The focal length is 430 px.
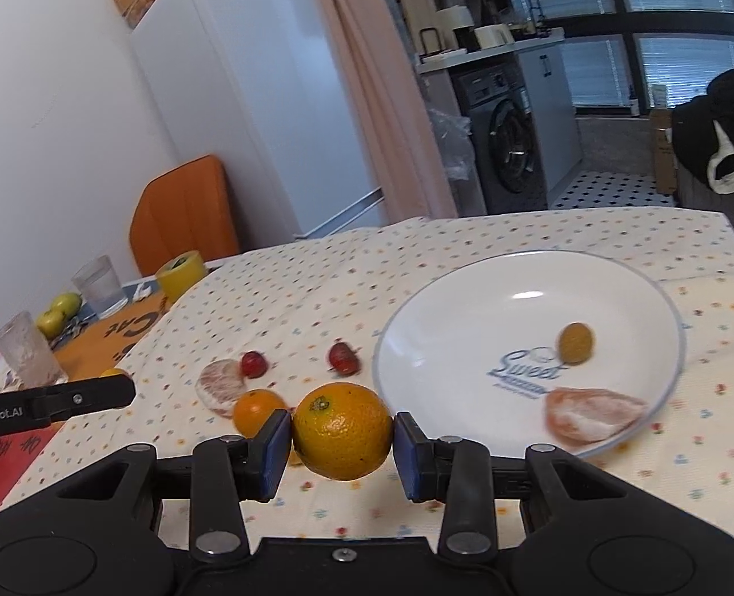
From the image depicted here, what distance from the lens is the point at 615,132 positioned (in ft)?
7.155

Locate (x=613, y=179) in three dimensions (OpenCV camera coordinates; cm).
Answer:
(152.9, -74.7, 225.3)

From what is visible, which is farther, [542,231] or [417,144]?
[417,144]

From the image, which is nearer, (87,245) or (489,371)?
(489,371)

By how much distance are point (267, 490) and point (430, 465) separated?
0.131 ft

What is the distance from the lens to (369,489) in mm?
240

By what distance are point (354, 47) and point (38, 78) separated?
1.044 m

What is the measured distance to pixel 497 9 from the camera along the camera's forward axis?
2226 mm

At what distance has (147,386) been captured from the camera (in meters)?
0.412

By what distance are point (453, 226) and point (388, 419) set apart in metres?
0.426

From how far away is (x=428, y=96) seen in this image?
59.42 inches

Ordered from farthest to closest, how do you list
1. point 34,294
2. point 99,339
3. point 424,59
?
point 424,59 > point 34,294 > point 99,339

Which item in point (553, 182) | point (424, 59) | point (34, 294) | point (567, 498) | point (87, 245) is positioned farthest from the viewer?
point (553, 182)

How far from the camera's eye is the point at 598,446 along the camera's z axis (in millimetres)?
174

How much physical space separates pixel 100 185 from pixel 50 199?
0.607 ft

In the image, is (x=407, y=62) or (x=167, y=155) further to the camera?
(x=167, y=155)

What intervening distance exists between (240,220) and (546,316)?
1.139 metres

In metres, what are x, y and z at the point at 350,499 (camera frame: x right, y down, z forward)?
(-0.009, 0.122, 0.238)

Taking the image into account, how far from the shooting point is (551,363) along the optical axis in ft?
0.904

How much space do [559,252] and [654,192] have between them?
89.59 inches

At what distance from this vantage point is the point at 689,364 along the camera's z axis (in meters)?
0.224

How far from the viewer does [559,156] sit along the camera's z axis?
7.192 feet

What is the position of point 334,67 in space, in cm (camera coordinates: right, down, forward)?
(-8.7, -67.8, 112.2)
